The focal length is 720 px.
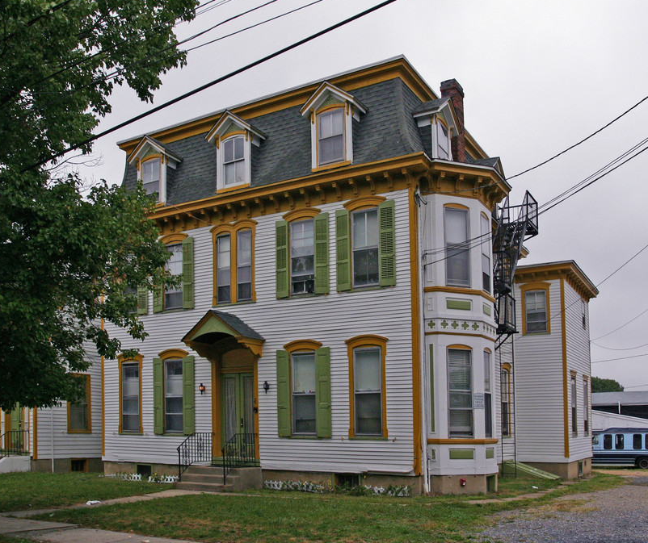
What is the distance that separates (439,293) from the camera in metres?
18.0

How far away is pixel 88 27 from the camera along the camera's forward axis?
43.9 feet

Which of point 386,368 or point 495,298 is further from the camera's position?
point 495,298

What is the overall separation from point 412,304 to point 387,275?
1.01 m

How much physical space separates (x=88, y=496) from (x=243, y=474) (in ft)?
12.7

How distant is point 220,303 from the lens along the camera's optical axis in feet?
69.3

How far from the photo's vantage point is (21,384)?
1324 cm

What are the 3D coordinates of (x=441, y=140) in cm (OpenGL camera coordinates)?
(324, 361, -1984)

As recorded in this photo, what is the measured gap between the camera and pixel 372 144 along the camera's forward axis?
62.1 feet

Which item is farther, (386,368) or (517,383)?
(517,383)

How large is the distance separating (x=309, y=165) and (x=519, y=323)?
35.7 feet

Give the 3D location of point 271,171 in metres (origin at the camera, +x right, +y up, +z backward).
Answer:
(-1.52, 2.88, -20.67)

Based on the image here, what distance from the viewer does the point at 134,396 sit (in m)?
22.9

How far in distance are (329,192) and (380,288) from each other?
3.09 metres

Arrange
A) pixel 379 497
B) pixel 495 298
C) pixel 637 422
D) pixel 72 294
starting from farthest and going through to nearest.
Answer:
pixel 637 422 → pixel 495 298 → pixel 379 497 → pixel 72 294

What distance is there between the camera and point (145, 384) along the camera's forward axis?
22.5m

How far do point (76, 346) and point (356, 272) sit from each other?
7388 millimetres

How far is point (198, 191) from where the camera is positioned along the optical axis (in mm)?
22180

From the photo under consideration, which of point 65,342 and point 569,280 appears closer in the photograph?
point 65,342

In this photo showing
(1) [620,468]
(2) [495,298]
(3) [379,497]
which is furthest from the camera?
(1) [620,468]

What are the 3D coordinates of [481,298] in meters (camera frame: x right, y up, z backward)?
(4.12, -0.70, -18.76)

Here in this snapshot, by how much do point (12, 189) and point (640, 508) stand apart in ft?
45.2

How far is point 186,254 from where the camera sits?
21.9 m
